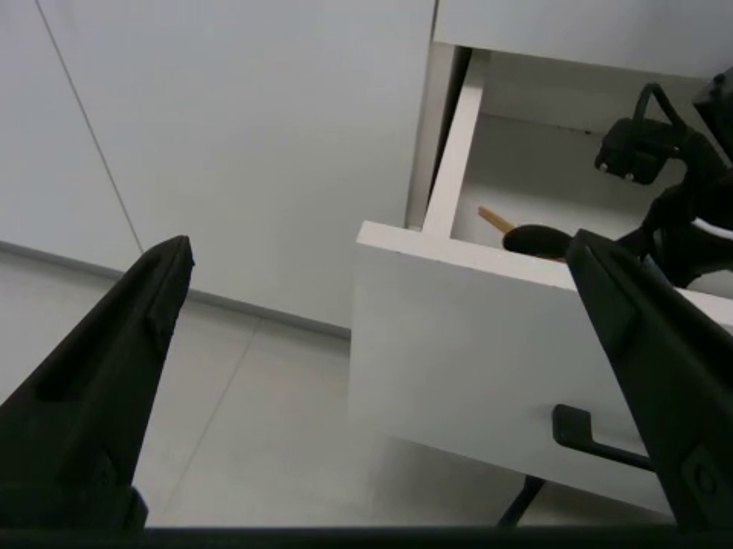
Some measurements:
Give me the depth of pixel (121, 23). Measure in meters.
0.45 meters
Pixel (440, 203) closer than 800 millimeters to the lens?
Yes
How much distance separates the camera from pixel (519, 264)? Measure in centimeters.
24 centimeters
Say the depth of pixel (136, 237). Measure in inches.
26 inches
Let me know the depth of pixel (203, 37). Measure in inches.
17 inches
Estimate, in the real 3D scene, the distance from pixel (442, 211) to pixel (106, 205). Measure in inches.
20 inches
